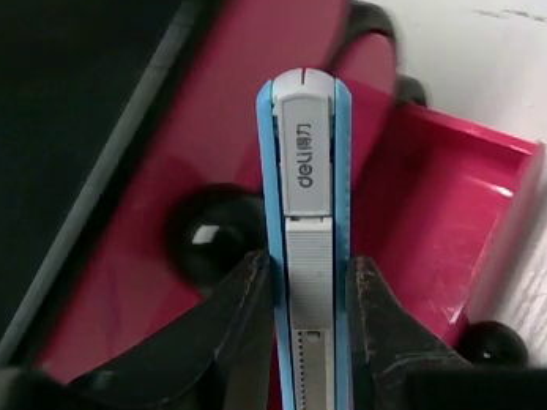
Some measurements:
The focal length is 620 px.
Query: Now determine: the spot at (336,27) or the spot at (360,251), which is farther from the camera?
Result: The spot at (360,251)
Query: Between the spot at (336,27) and the spot at (298,368), how far is it?
Result: 11.1 cm
Query: What's the depth to the spot at (29,16)?
Result: 17.0 cm
Query: Hey, which is nearer the camera, the spot at (402,278) or the spot at (298,368)?
Result: The spot at (298,368)
Query: Say how far the spot at (396,327) is from the spot at (29,16).
Result: 13.2 cm
Query: For this image, determine the depth of the spot at (208,112).
Result: 15.9 cm
